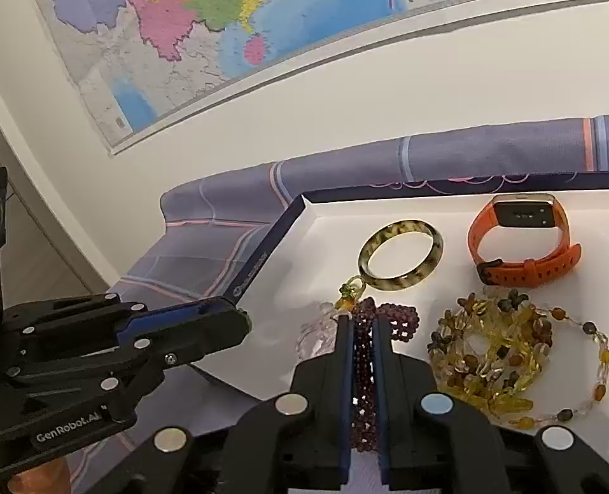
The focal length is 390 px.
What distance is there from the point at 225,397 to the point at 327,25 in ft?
1.048

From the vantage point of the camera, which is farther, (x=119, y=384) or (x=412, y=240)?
(x=412, y=240)

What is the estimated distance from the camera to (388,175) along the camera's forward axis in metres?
0.358

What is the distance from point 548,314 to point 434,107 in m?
0.210

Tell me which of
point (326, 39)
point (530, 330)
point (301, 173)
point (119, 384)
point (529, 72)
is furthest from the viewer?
point (301, 173)

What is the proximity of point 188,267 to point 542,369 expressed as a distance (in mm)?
392

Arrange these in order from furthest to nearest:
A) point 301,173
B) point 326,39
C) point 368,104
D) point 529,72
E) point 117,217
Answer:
point 117,217 > point 301,173 > point 368,104 > point 326,39 > point 529,72

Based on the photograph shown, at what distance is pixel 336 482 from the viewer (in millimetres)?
68

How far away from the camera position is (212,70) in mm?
427

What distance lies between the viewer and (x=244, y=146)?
49.1 cm

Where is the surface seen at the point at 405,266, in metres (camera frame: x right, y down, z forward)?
(0.070, 0.014, 0.266)

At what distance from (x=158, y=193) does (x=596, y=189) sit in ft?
2.390

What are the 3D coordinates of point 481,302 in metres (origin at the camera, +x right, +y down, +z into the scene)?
(0.097, 0.032, 0.200)

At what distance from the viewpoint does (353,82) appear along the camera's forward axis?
34.1 cm

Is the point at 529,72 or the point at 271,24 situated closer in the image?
the point at 529,72

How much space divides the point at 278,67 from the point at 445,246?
0.251m

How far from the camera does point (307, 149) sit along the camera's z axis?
1.426ft

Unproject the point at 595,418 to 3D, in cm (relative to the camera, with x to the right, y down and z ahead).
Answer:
(12.8, 8.1, 12.8)

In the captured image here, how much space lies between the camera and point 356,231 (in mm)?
324

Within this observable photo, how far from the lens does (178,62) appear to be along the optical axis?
44.8cm

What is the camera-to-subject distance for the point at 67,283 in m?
1.350

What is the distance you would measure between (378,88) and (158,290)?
33.0 centimetres
